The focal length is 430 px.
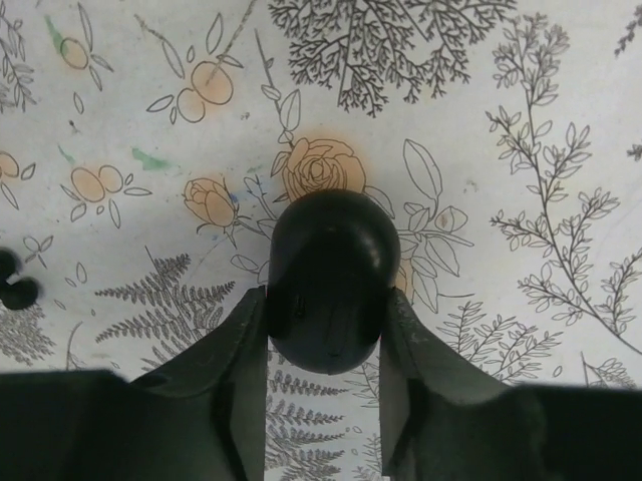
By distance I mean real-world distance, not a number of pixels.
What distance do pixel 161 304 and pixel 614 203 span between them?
0.162 meters

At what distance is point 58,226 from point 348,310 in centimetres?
11.4

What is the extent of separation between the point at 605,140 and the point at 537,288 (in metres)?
0.051

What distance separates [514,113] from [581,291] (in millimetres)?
66

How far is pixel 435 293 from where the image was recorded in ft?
0.490

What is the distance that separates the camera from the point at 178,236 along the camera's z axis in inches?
6.11

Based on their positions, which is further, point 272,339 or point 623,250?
point 623,250

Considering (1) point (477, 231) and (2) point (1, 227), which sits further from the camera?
(2) point (1, 227)

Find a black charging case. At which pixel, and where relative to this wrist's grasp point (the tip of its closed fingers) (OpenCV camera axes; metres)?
[332,250], offset (0.002, -0.018, -0.026)

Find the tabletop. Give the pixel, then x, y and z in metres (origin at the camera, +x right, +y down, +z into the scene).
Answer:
(557, 120), at (0.064, -0.032, 0.115)

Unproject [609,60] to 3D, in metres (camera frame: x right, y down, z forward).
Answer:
(0.072, -0.045, 0.106)

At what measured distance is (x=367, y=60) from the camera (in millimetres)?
115

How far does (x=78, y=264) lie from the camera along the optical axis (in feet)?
0.557

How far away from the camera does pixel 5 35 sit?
128mm

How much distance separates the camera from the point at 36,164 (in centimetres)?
15.0

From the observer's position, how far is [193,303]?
0.170 m

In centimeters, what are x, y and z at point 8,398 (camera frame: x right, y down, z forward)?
(-2.4, 1.2, 3.3)

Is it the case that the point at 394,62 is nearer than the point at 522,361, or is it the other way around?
the point at 394,62

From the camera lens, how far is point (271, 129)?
0.130 metres
